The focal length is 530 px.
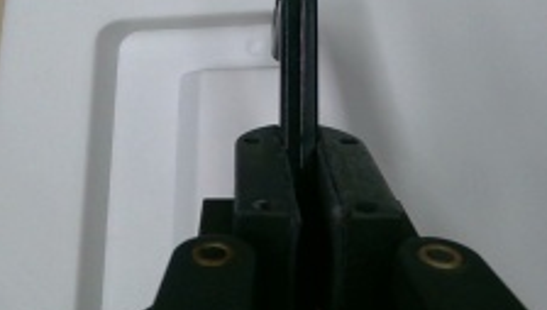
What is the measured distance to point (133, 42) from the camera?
0.157 metres

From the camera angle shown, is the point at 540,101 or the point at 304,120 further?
the point at 540,101

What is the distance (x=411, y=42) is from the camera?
133 mm

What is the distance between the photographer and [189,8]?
145 mm

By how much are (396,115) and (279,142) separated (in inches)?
1.63

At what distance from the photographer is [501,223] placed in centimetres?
11.6

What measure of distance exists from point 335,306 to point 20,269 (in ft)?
0.333

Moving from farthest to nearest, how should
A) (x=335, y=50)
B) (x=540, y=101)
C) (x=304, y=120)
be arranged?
(x=335, y=50) → (x=540, y=101) → (x=304, y=120)

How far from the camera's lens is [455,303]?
0.209 ft

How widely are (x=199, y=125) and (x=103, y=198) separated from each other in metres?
0.035

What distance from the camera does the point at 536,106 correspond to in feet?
0.390

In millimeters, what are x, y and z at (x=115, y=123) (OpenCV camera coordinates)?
(-47, -10, 157)

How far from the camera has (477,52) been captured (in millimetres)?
127

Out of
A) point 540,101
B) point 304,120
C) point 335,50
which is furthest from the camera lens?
point 335,50

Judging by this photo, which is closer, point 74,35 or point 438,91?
point 438,91

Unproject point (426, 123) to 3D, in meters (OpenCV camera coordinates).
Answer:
(0.036, -0.008, 0.127)

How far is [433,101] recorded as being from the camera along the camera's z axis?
12.8 cm

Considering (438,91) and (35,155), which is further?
(35,155)

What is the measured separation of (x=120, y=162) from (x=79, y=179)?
1.3 centimetres

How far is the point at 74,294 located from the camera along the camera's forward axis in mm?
136

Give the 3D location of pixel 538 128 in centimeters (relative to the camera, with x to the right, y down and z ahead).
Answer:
(5.7, -0.6, 11.8)

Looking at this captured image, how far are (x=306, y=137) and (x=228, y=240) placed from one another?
0.028 meters

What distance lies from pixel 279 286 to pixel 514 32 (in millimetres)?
86
